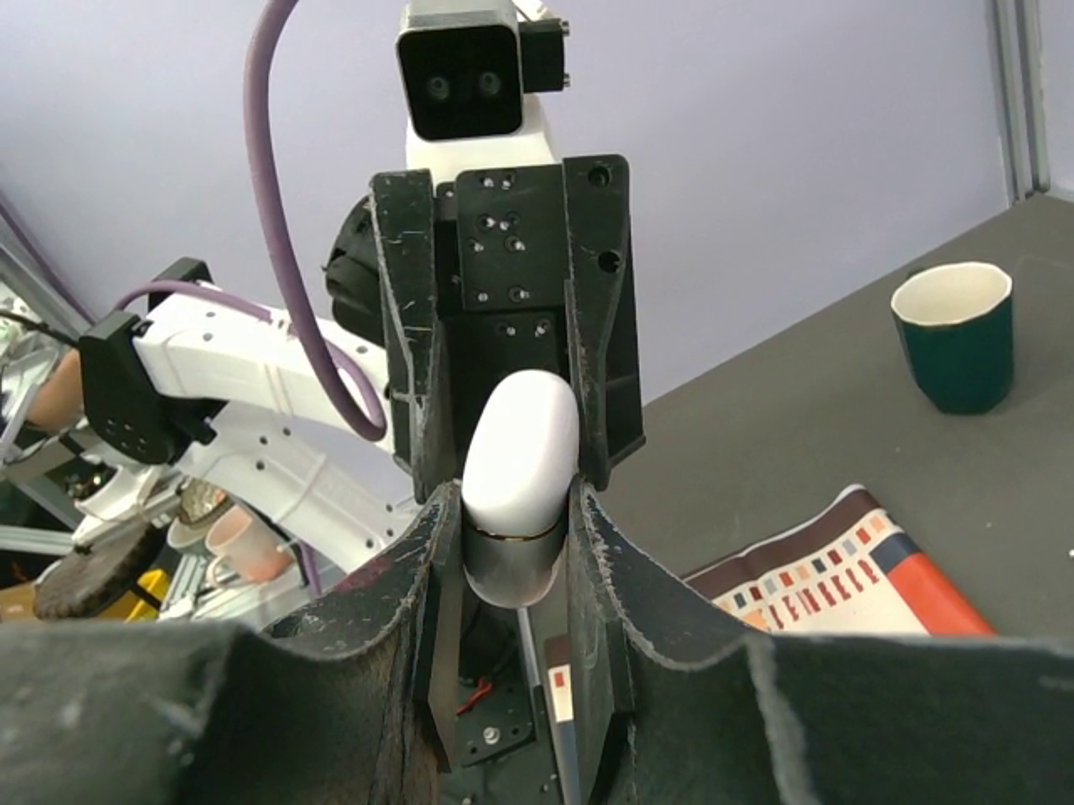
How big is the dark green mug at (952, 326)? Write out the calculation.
Actual size ≈ 12.8 cm
Edges: (952, 264), (952, 413)
Size in pixels = 413 − 264 = 149 px
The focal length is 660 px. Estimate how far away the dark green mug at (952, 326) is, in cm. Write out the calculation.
Depth = focal length × actual size / size in pixels = 660 × 12.8 / 149 = 56.7 cm
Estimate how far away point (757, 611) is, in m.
0.526
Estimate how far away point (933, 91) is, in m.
0.719
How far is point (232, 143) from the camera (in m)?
0.644
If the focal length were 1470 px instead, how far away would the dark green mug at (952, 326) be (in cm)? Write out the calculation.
Depth = focal length × actual size / size in pixels = 1470 × 12.8 / 149 = 126.3 cm
